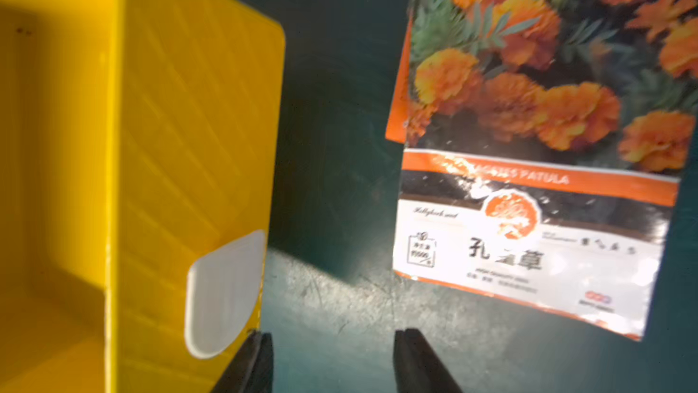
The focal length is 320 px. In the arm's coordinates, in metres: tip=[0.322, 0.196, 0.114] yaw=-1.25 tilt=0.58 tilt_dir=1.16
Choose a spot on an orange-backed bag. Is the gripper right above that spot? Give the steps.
Orange-backed bag: at (569, 1)
Going straight down, the gripper lands at: (411, 257)
Error right in the image: about 0.064 m
Error up in the image: about 0.118 m
Image right, in the arm's axes = (cos(yaw), sin(yaw)) = (cos(-1.25), sin(-1.25)) = (0.315, -0.949)
Image up, in the arm's axes = (-sin(yaw), cos(yaw)) = (0.949, 0.315)
Move = error right * image right + error up * image up = 0.064 * (0.315, -0.949) + 0.118 * (0.949, 0.315) = (0.132, -0.024) m
Goal = tip + move = (0.322, 0.196) + (0.132, -0.024) = (0.454, 0.172) m
Length of the move = sqrt(0.132^2 + (-0.024)^2) = 0.134 m
Lined up (within 0.02 m)? 0.134 >= 0.02, so no
